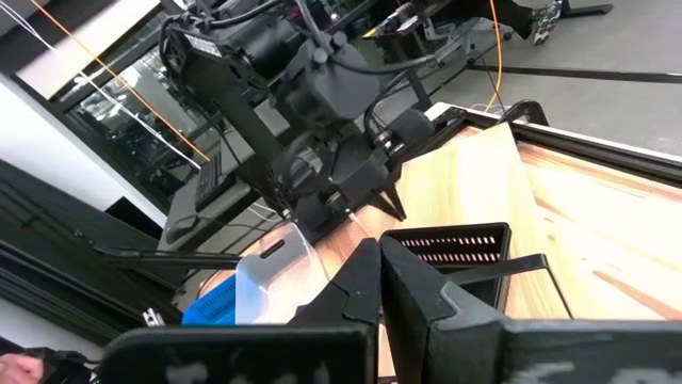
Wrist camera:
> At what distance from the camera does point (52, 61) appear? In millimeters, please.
About 3112 mm.
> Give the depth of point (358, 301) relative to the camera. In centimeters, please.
About 6.5 cm.
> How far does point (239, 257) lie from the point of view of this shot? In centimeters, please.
About 72.0 cm.
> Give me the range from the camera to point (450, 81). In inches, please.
About 128.5 in.
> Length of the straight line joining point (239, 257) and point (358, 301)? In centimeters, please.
About 70.4 cm.
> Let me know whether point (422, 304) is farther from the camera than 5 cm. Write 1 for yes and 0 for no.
1
